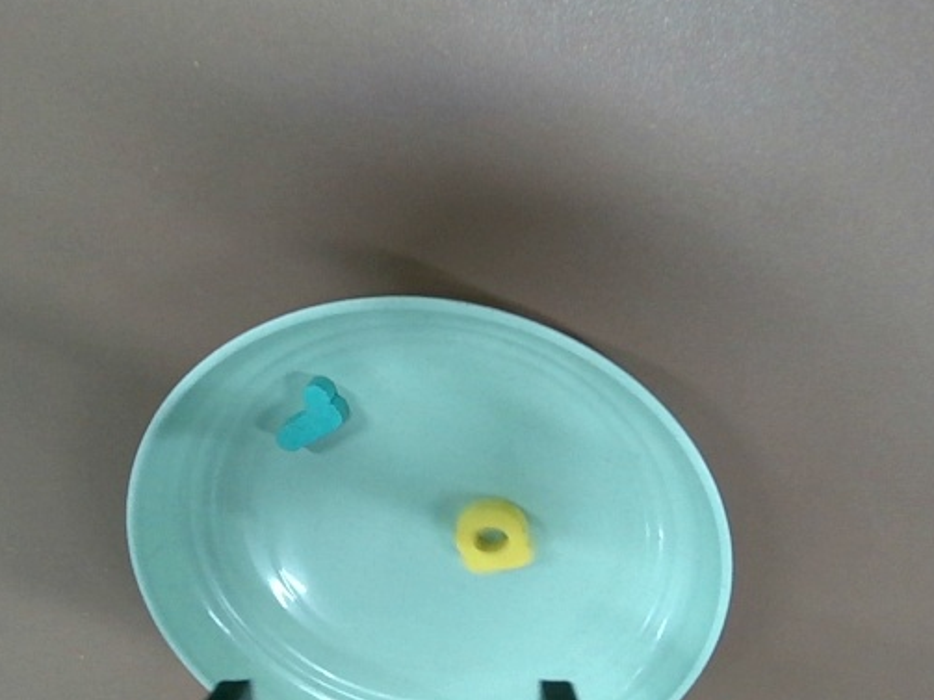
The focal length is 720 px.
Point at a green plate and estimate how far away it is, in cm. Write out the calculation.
Position in the image: (621, 452)
Edges: (130, 486), (729, 598)
Span in the image = √((729 - 130)² + (598 - 486)²) = 609 px
Physical span ≈ 19.1 cm
Distance = focal length · physical span / span in the image = 720 · 19.1 / 609 = 22.6 cm
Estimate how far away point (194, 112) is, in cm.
19.7
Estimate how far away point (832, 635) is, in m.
0.26
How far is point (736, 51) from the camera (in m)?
0.18
